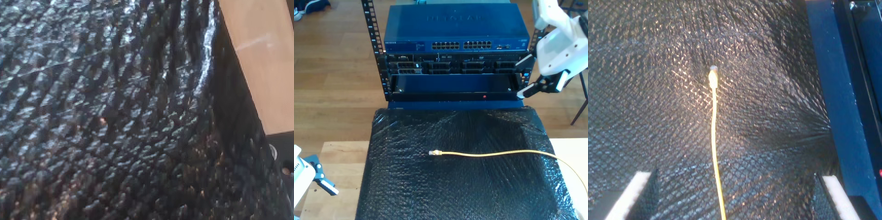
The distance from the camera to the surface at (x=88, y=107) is 29.8 cm.
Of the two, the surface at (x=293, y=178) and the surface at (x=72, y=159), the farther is the surface at (x=293, y=178).
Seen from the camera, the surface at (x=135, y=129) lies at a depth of 29.5 cm.
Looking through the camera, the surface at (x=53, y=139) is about 28.7 cm away.
